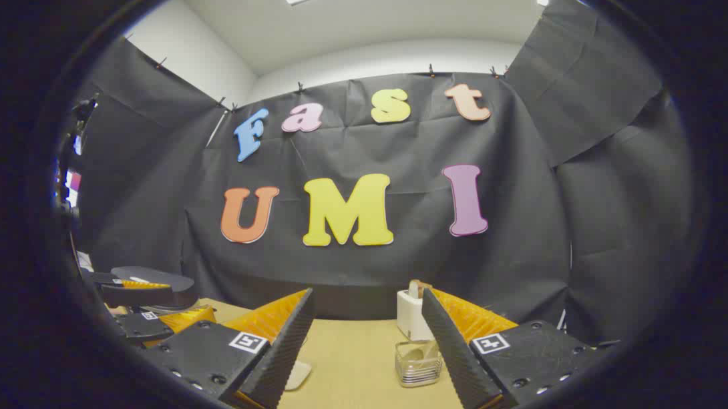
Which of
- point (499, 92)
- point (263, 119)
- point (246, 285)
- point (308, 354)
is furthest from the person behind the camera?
point (263, 119)

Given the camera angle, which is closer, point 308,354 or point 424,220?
point 308,354

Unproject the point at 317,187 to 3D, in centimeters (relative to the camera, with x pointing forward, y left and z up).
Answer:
(88.8, 19.0, 8.0)

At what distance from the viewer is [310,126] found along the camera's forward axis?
1.04 metres

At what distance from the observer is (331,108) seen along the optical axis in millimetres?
1079

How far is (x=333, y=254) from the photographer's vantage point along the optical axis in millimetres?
785

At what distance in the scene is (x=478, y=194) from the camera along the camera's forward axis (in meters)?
0.74

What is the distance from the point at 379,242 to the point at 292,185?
0.48 m

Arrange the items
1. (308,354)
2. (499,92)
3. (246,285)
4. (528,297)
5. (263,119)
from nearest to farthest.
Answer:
1. (308,354)
2. (528,297)
3. (246,285)
4. (499,92)
5. (263,119)

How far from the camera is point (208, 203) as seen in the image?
939mm

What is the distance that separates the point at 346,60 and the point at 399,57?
67.7 cm

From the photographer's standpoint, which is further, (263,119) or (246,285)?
(263,119)

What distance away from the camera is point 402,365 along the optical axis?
260mm

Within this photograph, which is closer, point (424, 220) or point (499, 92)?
point (424, 220)

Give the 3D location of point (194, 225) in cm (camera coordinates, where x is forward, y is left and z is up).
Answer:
(89.2, 89.4, -11.4)

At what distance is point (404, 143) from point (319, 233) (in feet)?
1.83

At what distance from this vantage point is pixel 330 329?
0.63 metres

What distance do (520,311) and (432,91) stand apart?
126.7 centimetres

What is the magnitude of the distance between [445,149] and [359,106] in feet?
1.73

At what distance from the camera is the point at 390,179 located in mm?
839

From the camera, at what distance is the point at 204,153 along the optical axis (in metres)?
1.06

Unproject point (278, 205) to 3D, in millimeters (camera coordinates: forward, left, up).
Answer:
(902, 372, 0)

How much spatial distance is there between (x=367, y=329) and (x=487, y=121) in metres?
1.13
